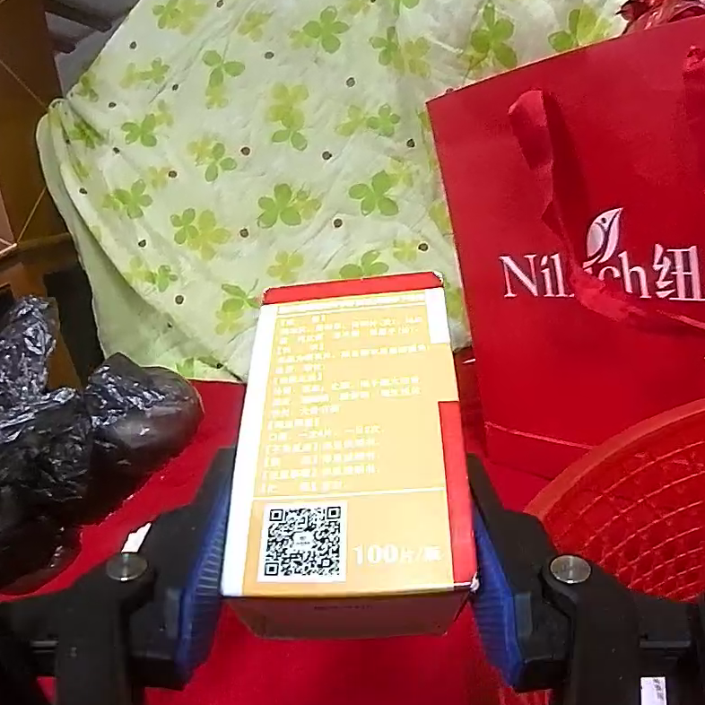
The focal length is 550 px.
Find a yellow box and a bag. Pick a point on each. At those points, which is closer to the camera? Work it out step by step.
Yellow box: pixel (349, 523), depth ≈ 9.3 cm
Bag: pixel (673, 207), depth ≈ 28.7 cm
Compare the depths: 9.3 < 28.7
Closer to the camera: yellow box
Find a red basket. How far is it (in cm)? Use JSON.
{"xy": [673, 503], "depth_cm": 22.4}
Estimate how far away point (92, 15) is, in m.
3.325
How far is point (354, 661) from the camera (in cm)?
30.8
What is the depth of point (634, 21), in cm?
41.4
